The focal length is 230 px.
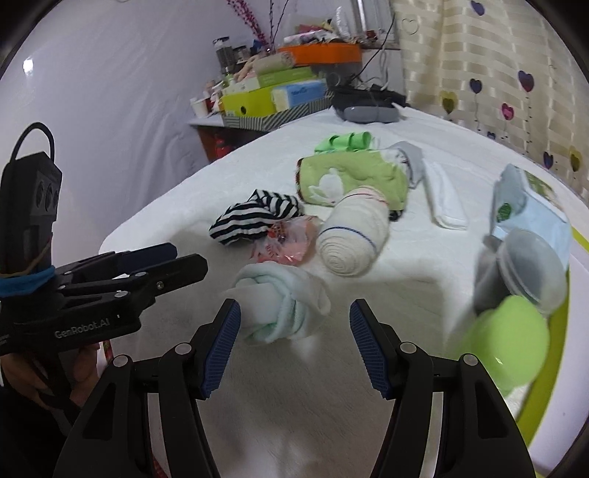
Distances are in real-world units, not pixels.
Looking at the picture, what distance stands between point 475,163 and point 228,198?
15.50 inches

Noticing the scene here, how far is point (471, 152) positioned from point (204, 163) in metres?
1.167

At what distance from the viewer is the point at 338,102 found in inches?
16.23

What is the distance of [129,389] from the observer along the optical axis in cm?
4.7

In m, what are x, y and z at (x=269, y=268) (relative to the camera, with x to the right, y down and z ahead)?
(-0.014, 0.014, 0.138)

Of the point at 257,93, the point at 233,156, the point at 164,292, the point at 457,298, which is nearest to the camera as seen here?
the point at 164,292

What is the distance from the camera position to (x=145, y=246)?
255mm

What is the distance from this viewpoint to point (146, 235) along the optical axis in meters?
0.270

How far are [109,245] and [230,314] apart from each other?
1.064ft

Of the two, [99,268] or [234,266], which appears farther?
[234,266]

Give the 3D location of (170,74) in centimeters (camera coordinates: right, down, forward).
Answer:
(-56.7, -79.9, 70.9)

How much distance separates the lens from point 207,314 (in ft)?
0.573

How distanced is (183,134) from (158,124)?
0.477 ft

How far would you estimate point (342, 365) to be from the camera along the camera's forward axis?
0.434ft

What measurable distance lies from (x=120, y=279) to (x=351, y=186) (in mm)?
199

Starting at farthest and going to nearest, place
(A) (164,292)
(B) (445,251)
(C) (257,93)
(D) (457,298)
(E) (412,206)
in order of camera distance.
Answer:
(C) (257,93) > (E) (412,206) > (B) (445,251) > (D) (457,298) > (A) (164,292)

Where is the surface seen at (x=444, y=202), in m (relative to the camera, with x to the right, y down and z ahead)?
(0.153, -0.044, 0.188)

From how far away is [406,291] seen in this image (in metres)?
0.159

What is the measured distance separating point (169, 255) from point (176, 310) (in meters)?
0.050

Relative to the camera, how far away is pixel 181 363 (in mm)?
65

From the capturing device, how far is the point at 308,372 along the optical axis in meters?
0.133

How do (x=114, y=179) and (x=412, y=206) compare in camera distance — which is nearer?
(x=412, y=206)
